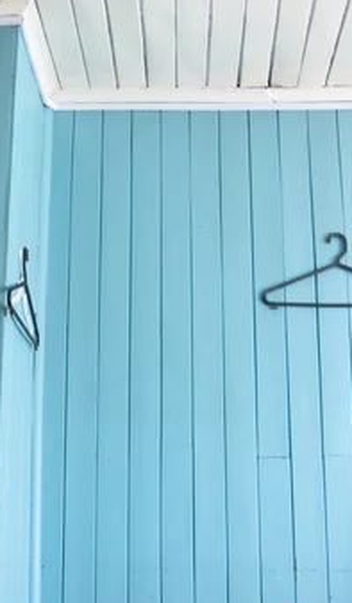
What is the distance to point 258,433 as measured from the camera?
5.79 feet

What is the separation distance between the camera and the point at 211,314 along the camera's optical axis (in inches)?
73.0

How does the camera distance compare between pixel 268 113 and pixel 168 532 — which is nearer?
pixel 168 532

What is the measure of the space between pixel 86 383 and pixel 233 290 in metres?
0.44

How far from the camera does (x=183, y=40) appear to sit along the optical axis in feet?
6.01

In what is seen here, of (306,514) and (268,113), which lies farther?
(268,113)

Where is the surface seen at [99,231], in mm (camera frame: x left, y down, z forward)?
(203, -181, 1918)

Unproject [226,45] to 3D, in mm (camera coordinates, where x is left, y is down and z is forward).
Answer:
(-120, -627, 1862)

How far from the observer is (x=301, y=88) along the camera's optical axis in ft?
6.61

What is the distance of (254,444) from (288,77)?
962 millimetres

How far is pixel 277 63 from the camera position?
1.93 metres

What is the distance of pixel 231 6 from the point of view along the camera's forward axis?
5.67ft

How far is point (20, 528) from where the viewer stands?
157 centimetres

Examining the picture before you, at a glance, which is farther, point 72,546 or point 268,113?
point 268,113

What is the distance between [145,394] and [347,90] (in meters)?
0.98

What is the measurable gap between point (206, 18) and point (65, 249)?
25.6 inches

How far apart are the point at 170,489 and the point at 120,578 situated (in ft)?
0.79

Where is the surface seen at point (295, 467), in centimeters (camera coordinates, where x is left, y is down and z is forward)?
(-29, 40, 174)

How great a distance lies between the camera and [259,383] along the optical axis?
1804 millimetres

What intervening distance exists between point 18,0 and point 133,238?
614 mm

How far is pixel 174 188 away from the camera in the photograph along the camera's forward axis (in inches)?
76.8
